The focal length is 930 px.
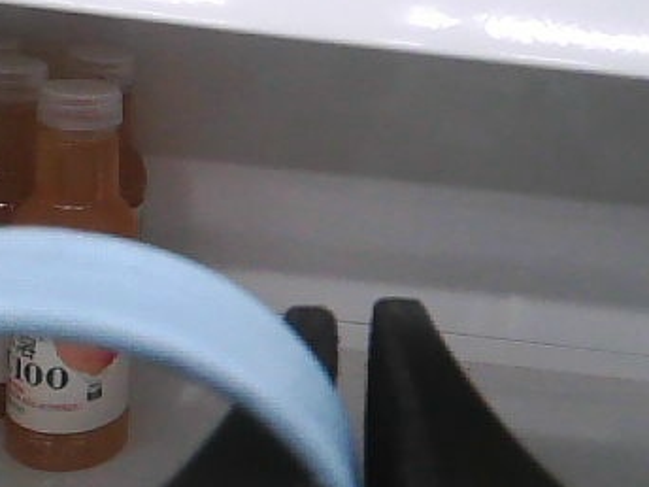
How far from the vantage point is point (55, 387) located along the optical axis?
1.590 ft

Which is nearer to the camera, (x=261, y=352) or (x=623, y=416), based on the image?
(x=261, y=352)

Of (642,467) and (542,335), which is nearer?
(642,467)

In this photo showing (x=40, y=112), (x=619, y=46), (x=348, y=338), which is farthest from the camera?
(x=348, y=338)

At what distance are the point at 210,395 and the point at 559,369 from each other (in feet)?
0.816

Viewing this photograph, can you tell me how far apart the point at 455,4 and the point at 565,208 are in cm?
42.5

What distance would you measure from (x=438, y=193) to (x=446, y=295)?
0.074 meters

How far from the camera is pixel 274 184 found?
0.631 m

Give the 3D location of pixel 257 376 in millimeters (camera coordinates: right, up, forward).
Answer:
(-6, -12, 88)

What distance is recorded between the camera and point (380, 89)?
608 mm

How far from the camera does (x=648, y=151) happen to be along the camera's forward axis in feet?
2.025

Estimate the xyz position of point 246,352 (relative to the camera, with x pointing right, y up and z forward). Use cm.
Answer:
(-0.7, -1.0, 9.0)

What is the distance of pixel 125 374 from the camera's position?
20.12 inches

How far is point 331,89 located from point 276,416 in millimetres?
534

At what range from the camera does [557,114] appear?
61.0cm

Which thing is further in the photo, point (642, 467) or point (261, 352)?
point (642, 467)

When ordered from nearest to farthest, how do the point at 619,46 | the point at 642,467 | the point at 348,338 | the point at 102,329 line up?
the point at 102,329 < the point at 619,46 < the point at 642,467 < the point at 348,338

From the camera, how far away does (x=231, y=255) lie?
2.127ft

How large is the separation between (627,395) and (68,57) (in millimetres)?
420

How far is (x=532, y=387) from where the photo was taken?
0.634 m

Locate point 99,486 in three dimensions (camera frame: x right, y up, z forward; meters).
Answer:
(-0.113, -0.120, 0.494)

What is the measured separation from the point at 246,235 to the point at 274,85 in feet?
0.346

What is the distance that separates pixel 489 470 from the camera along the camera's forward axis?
0.081 m
